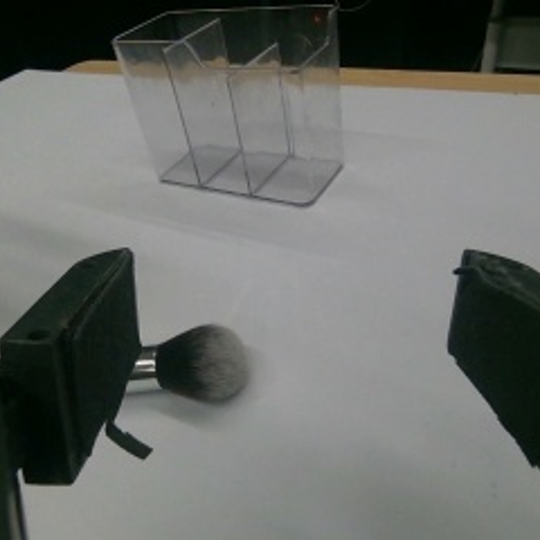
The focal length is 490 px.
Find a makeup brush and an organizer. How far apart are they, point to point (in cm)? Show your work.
Makeup brush: pixel (194, 365), depth ~ 19.5 cm
Organizer: pixel (230, 70), depth ~ 26.5 cm
Gap across the image ~ 14.7 cm
Depth gap = 26.5 - 19.5 = 7.0 cm
Distance = sqrt(gap across the image**2 + depth gap**2) = sqrt(14.7**2 + 7.0**2) = 16.3 cm
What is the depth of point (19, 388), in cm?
7.2
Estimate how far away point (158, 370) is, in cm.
20.1
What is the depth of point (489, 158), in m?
0.32
